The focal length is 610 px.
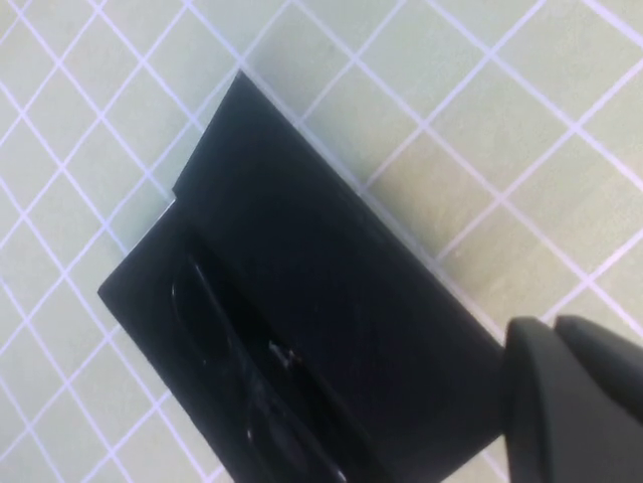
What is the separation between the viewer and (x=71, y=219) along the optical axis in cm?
33.4

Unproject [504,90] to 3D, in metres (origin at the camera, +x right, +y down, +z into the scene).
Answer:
(0.077, -0.068, 0.255)

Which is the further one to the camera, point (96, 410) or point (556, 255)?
point (96, 410)

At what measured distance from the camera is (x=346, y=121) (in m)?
0.279

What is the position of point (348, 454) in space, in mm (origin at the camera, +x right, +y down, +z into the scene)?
(11, 80, 244)

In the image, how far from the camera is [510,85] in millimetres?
255

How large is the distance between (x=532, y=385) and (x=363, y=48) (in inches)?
8.44

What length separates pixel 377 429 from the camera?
231 mm

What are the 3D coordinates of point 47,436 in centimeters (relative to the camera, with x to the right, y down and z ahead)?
(-15.0, 10.0, 34.0)

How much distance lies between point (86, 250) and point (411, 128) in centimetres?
18.5

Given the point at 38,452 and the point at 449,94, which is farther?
the point at 38,452

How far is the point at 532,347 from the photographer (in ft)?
0.336

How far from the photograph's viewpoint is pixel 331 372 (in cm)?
23.9

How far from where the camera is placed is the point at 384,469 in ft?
0.767

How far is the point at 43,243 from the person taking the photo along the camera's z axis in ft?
1.121

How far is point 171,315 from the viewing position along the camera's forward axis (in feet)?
0.909

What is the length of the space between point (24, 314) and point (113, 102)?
0.130 meters

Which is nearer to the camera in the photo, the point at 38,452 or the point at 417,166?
the point at 417,166

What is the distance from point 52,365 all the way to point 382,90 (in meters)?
0.231

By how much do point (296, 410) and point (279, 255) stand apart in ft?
0.217

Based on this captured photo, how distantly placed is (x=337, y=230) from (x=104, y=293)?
0.409 feet
